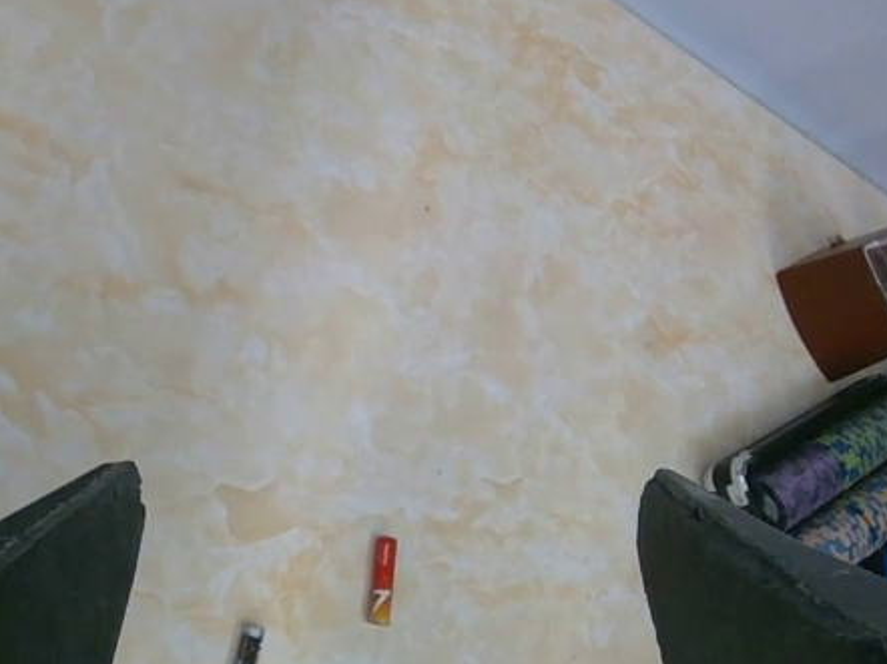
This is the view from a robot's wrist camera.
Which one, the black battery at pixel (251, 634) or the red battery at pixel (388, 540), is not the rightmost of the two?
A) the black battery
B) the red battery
A
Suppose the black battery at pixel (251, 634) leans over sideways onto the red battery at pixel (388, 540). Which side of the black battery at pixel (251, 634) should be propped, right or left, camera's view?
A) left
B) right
B
